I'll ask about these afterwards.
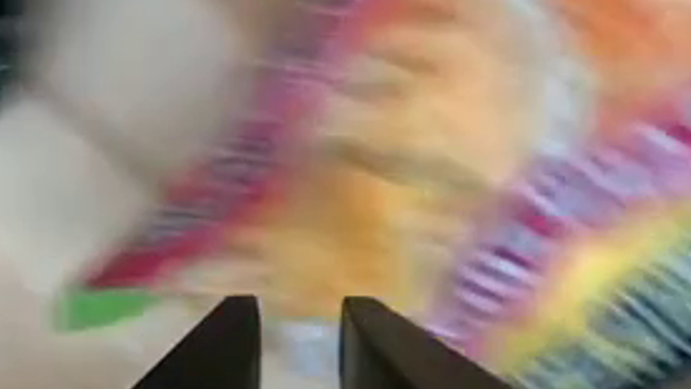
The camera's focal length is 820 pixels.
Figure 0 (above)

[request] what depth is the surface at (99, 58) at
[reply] 17.3 cm
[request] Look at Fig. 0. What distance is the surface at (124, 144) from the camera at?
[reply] 18.5 cm
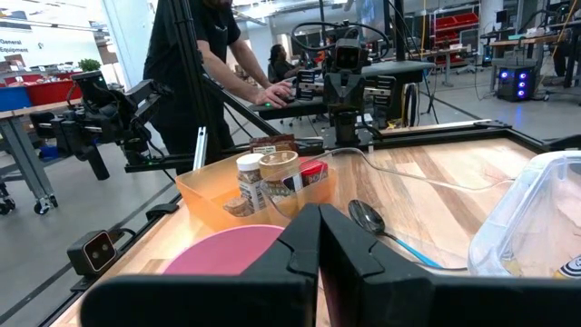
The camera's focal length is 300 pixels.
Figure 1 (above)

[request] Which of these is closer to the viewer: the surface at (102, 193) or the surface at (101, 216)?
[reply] the surface at (101, 216)
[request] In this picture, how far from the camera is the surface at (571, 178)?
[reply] 21.5 cm
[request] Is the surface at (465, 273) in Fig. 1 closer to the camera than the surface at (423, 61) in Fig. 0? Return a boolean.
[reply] false
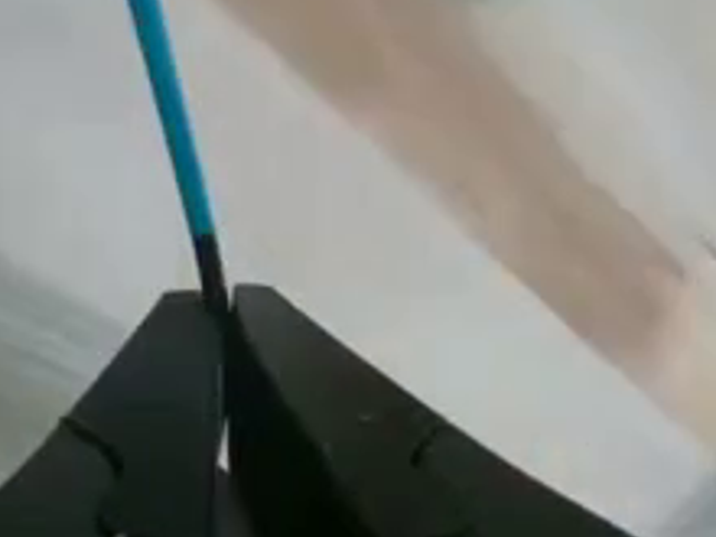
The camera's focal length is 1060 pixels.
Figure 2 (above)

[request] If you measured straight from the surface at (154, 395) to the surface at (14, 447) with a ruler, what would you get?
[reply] 6.4 cm
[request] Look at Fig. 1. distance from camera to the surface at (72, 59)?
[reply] 451.8 cm
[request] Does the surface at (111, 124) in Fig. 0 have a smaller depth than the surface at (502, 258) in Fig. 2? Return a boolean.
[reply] true
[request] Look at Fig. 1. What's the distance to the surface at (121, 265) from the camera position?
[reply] 42.4 cm
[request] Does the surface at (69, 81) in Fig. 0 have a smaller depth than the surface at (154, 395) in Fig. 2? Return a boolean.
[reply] false
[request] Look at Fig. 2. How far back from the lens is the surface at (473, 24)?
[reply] 18.6 cm
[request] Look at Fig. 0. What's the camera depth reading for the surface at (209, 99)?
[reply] 18.1 cm
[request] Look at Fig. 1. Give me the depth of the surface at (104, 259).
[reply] 41.6 cm
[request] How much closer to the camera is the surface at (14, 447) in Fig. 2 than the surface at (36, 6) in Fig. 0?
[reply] 3.0 cm
